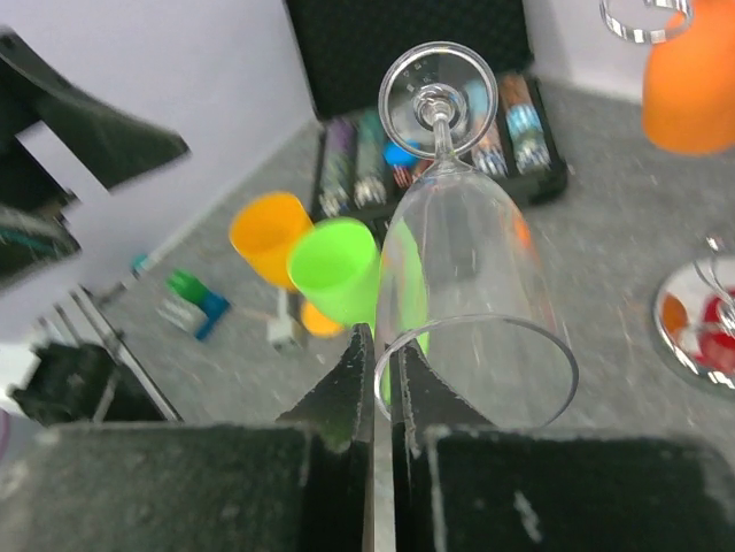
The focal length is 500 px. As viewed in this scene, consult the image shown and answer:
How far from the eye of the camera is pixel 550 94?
0.728 metres

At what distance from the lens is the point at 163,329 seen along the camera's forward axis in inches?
27.88

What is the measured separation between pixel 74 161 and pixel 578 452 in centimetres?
85.2

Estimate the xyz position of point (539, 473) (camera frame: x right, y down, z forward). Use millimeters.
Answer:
(11, 13, 32)

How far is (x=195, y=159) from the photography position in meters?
0.866

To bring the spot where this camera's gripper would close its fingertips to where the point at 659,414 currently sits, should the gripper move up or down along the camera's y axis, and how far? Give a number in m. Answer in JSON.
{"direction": "down", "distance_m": 0.107}

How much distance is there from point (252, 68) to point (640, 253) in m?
0.682

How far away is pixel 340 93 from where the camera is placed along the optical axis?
763mm

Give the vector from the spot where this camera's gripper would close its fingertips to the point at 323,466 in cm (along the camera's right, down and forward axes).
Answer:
(-0.9, -0.1, -10.8)

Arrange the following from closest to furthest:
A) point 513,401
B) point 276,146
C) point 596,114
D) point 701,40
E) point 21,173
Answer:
point 513,401, point 21,173, point 701,40, point 596,114, point 276,146

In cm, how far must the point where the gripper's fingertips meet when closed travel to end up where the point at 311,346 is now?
46.6

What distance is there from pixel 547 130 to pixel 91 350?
585 mm

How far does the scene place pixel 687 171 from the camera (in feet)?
1.868

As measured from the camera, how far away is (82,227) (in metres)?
0.790

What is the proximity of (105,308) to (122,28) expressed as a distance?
1.341 ft

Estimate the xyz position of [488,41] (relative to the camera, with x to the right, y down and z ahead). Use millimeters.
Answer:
(172, -330, 692)

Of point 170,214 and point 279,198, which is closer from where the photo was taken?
point 279,198

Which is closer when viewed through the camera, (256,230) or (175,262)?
(256,230)

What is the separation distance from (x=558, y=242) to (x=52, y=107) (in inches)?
19.60

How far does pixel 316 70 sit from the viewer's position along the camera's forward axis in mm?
753

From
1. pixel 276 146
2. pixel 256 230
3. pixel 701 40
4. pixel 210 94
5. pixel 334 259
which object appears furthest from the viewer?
pixel 276 146

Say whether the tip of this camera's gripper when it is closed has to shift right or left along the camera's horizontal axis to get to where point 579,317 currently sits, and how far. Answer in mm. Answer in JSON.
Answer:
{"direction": "right", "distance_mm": 218}

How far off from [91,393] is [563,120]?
2.228 feet

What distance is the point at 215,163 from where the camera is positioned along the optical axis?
35.16 inches

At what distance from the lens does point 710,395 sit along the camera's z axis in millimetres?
426

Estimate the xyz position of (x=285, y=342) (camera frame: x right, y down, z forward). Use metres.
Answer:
(-0.096, 0.078, 0.590)

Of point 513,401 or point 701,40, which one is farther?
point 701,40
